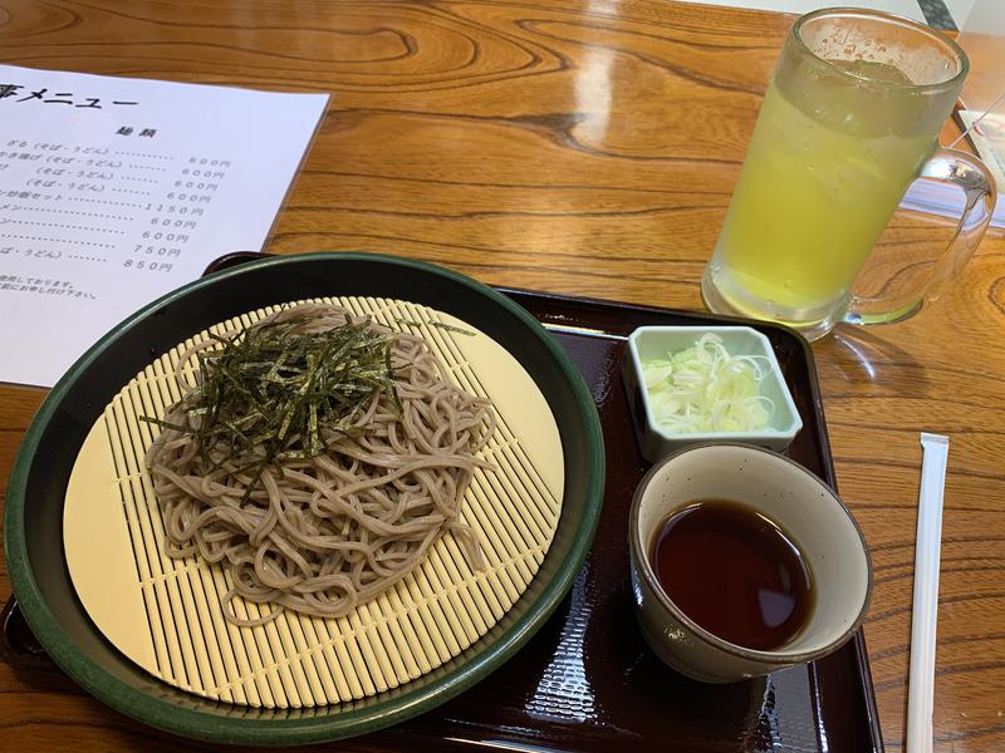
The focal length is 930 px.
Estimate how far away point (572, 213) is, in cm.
52.8
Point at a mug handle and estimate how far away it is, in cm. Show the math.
Position in the image: (956, 249)
Opposite edges: (886, 323), (984, 165)
Apparent size = sqrt((984 - 886)^2 + (323 - 165)^2) = 186 px
Physical size: about 8.4 cm
Depth = focal length * physical size / apparent size = 930 * 8.4 / 186 = 42.0 cm
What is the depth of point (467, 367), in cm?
41.7
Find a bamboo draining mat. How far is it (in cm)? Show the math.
Position in the image: (302, 644)
Opposite edges: (79, 595), (562, 493)
Apparent size = sqrt((562 - 79)^2 + (595 - 493)^2) = 494 px
Physical size: about 18.2 cm
Depth = focal length * physical size / apparent size = 930 * 18.2 / 494 = 34.3 cm
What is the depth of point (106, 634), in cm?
32.5
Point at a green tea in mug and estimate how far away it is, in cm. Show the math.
Position in the image: (831, 165)
Opposite edges: (753, 315), (901, 19)
Apparent size = sqrt((901 - 753)^2 + (315 - 19)^2) = 331 px
Physical size: about 14.7 cm
Depth = focal length * physical size / apparent size = 930 * 14.7 / 331 = 41.3 cm
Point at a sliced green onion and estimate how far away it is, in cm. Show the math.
Position in the image: (707, 389)
Opposite edges: (643, 380), (770, 399)
Apparent size = sqrt((770 - 643)^2 + (399 - 380)^2) = 128 px
Physical size: about 5.7 cm
Depth = focal length * physical size / apparent size = 930 * 5.7 / 128 = 41.4 cm
